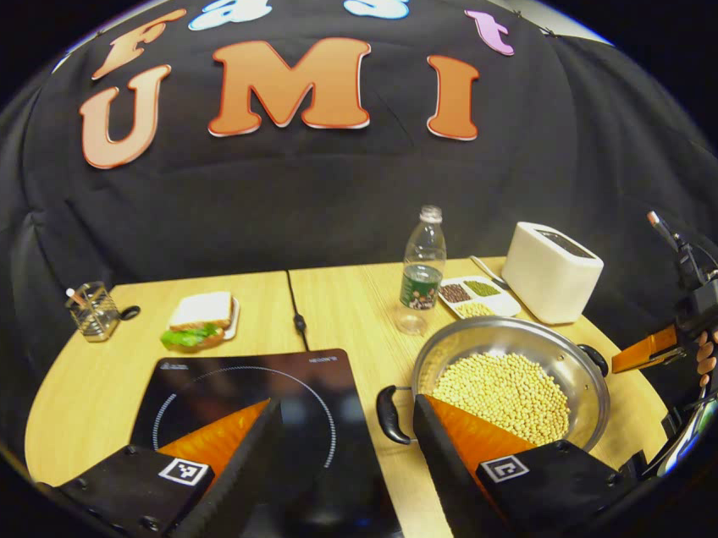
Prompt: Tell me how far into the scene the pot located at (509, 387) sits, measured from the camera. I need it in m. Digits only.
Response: 0.288

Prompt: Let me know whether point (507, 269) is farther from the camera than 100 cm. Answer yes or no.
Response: no

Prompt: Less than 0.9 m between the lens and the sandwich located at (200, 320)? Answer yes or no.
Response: yes

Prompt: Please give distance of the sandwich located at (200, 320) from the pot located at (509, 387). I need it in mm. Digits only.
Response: 472

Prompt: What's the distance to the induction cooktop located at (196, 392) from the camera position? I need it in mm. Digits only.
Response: 236

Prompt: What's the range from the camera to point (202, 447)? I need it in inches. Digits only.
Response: 2.9

